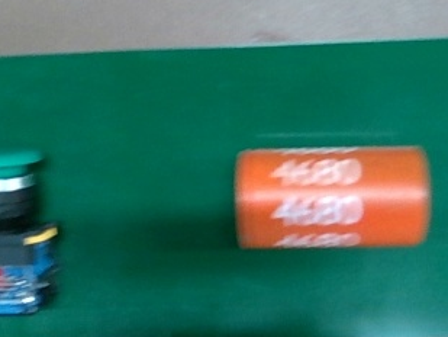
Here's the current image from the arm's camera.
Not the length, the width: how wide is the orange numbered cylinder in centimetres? approx. 4.2 cm
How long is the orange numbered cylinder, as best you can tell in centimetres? approx. 8.2 cm
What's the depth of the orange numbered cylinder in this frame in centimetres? approx. 23.5 cm
